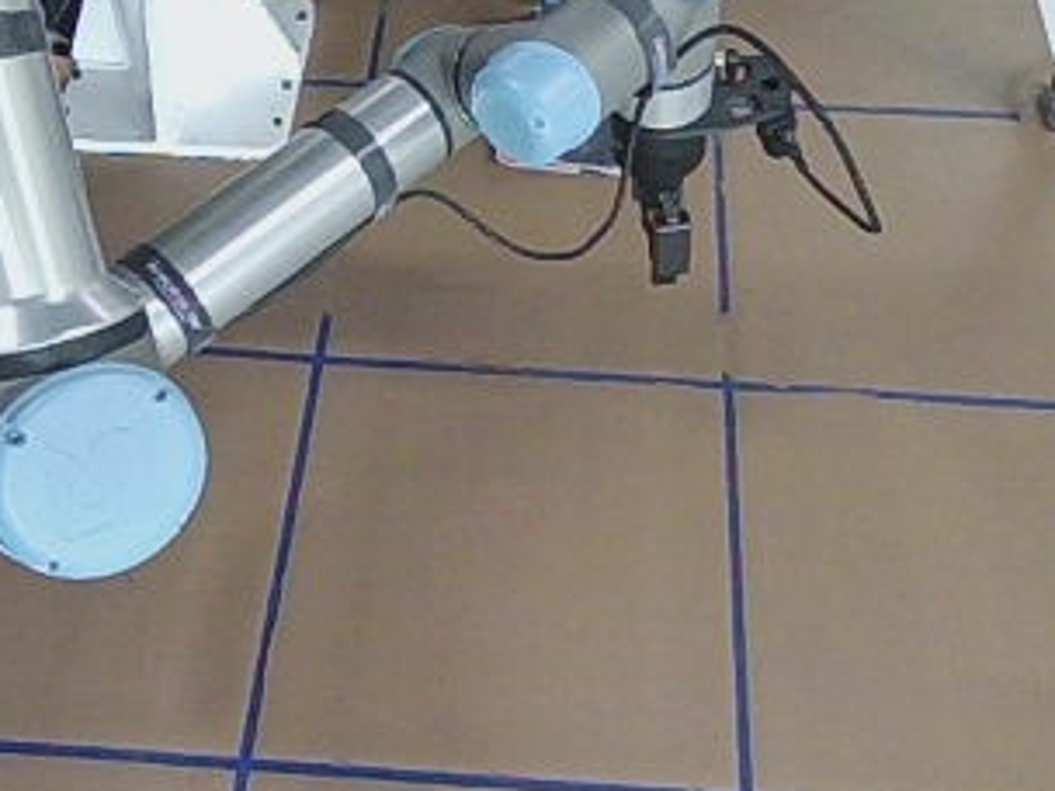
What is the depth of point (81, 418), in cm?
62.7
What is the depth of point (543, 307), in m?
1.30
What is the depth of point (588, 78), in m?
0.80
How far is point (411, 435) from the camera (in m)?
1.20
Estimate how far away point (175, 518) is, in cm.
67.3
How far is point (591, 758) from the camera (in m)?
1.03
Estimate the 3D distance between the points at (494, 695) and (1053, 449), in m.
0.58
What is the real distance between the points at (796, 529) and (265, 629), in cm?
47.5
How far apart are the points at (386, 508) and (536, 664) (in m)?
0.20
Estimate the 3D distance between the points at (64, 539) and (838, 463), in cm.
76.7
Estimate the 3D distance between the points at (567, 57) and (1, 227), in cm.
36.0
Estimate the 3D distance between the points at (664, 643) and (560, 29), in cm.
52.8
